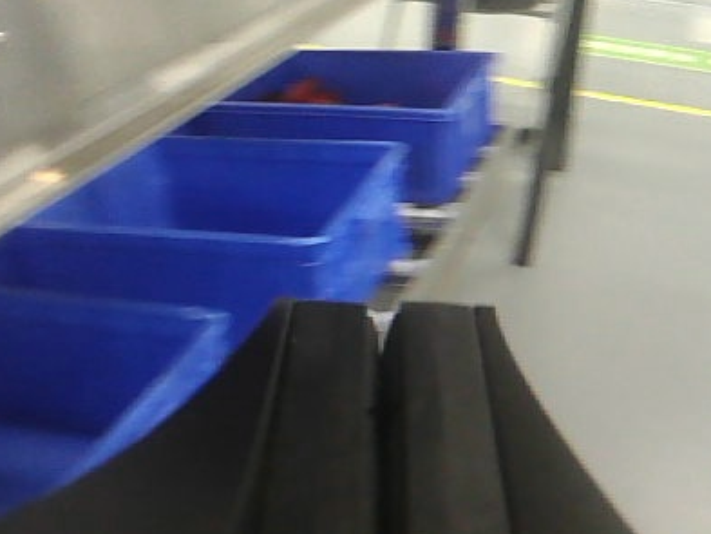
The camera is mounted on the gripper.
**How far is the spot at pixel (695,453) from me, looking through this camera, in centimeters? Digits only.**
165

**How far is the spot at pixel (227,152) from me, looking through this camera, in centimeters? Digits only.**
119

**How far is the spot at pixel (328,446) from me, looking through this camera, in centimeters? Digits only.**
9

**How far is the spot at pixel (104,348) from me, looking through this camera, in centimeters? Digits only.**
95

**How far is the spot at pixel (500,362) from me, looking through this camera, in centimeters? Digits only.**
11

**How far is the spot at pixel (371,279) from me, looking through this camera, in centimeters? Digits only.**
109

